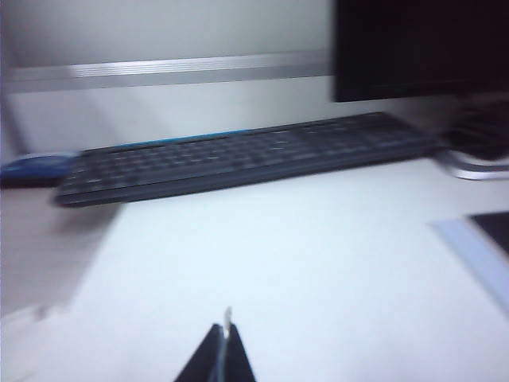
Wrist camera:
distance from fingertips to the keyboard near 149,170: 335 mm
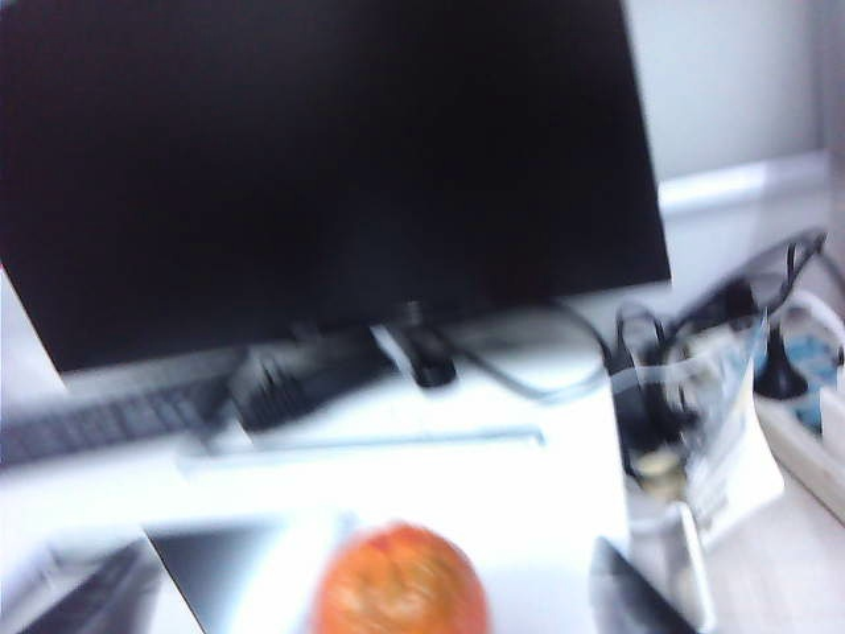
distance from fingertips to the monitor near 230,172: 401 mm
